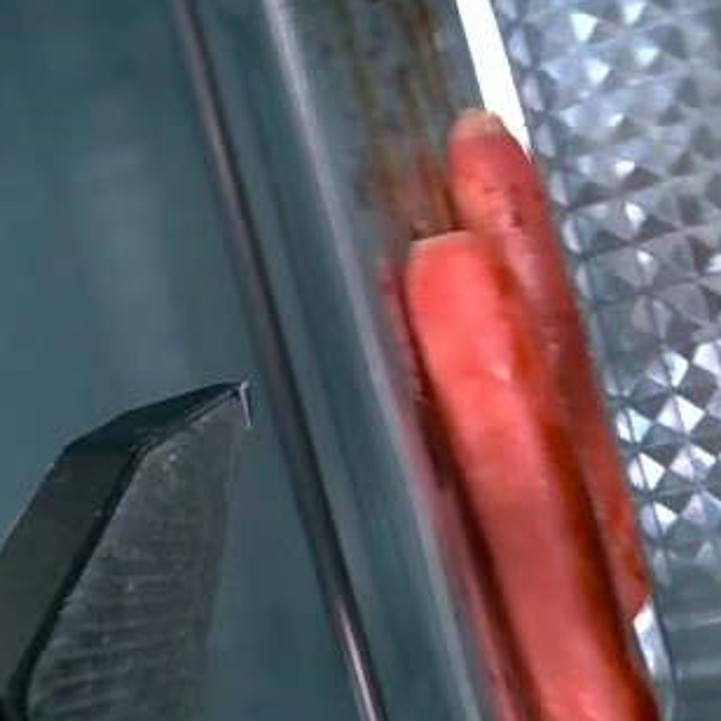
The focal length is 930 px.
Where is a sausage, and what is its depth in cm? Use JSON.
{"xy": [474, 326], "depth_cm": 13.5}
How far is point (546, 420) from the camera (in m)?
0.14
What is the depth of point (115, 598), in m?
0.07
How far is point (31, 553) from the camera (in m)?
0.07
